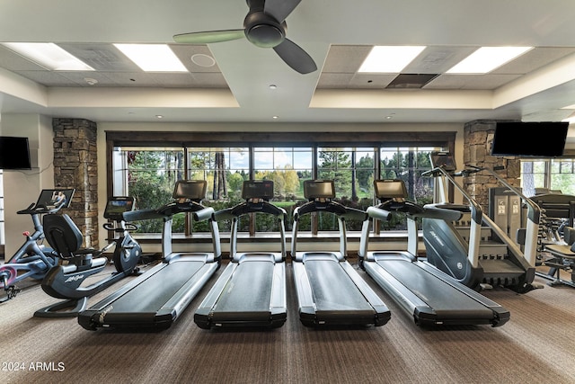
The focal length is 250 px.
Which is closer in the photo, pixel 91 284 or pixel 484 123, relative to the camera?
pixel 91 284

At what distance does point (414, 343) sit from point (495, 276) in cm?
175

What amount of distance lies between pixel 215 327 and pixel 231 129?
3757mm

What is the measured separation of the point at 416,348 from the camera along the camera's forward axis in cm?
223

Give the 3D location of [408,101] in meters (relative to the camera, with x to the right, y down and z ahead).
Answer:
(2.03, -1.52, 4.20)

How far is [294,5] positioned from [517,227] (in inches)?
219

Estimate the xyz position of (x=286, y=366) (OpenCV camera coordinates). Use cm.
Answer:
(-1, 141, 202)

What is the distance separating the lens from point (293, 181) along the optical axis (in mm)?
5391

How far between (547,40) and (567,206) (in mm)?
2864

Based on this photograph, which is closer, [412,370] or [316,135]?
[412,370]

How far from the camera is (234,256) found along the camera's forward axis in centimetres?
423

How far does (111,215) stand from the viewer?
3668mm

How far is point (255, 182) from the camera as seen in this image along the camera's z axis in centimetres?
423

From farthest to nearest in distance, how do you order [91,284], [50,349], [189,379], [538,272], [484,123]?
[484,123] → [538,272] → [91,284] → [50,349] → [189,379]

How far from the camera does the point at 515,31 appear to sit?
2.18 meters

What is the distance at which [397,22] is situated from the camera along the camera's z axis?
6.80 ft

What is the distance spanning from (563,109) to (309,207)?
4739 millimetres

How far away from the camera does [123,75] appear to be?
11.8 feet

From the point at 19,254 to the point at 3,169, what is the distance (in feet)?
5.57

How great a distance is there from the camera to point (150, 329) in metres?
2.49

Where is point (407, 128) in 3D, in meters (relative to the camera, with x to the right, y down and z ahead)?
(2.48, -1.32, 5.17)

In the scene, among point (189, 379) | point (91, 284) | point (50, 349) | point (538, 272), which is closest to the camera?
point (189, 379)

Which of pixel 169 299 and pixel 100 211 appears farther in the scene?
pixel 100 211
